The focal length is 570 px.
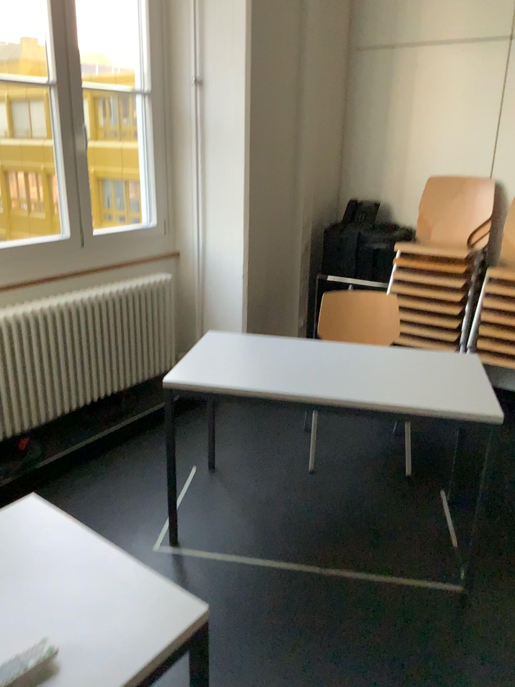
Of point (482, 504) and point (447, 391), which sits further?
point (482, 504)

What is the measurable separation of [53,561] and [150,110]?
286cm

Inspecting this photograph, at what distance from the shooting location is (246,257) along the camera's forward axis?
3391 millimetres

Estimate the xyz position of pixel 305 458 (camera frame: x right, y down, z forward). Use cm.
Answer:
(26, 64, 295)

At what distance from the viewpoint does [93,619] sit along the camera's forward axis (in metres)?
1.05

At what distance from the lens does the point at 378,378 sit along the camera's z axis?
2.16 metres

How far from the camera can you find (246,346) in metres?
2.43

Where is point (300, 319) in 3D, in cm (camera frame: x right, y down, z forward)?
(30, -11, 393)

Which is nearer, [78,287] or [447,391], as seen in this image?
[447,391]

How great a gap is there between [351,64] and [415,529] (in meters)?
2.96

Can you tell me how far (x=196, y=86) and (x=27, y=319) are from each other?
1643mm

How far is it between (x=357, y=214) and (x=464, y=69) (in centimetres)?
106

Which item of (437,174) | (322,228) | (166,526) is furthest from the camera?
(322,228)

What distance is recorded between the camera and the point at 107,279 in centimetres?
316

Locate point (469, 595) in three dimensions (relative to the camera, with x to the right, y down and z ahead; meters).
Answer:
(0.78, 0.95, 2.10)

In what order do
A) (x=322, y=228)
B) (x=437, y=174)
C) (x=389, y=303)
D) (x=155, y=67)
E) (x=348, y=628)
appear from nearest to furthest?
(x=348, y=628), (x=389, y=303), (x=155, y=67), (x=437, y=174), (x=322, y=228)

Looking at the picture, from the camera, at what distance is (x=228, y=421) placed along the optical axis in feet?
10.9

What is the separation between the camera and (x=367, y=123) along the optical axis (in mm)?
3828

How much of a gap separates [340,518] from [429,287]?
1603mm

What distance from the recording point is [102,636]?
1014 mm

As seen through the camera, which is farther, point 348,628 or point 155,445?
point 155,445

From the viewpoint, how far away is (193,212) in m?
3.52

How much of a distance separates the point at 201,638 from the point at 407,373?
4.56ft
